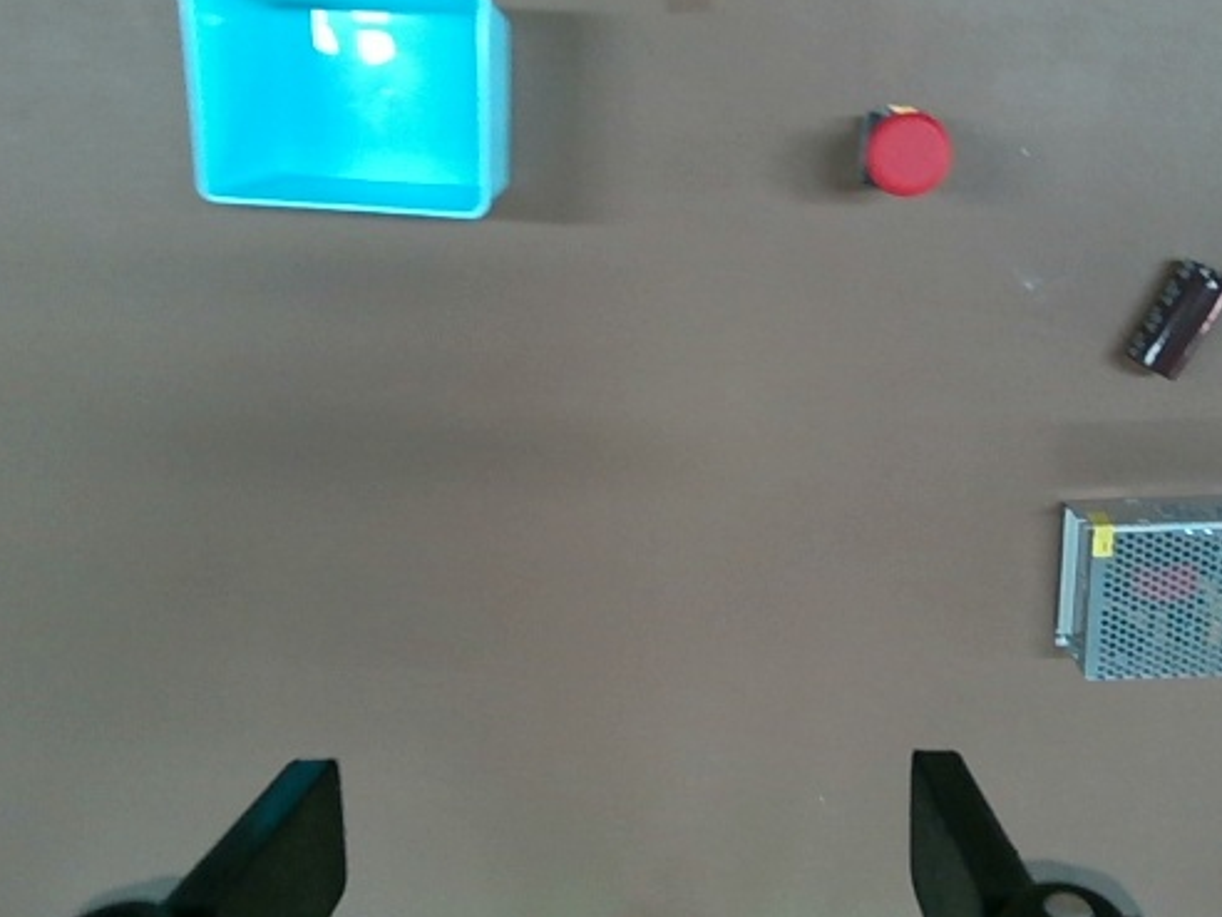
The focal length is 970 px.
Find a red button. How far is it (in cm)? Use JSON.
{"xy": [905, 152], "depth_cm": 44.1}
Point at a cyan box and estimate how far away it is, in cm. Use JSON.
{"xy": [336, 95], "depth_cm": 51.8}
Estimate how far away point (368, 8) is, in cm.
49.9
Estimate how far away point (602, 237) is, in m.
0.536
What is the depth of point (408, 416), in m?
0.572
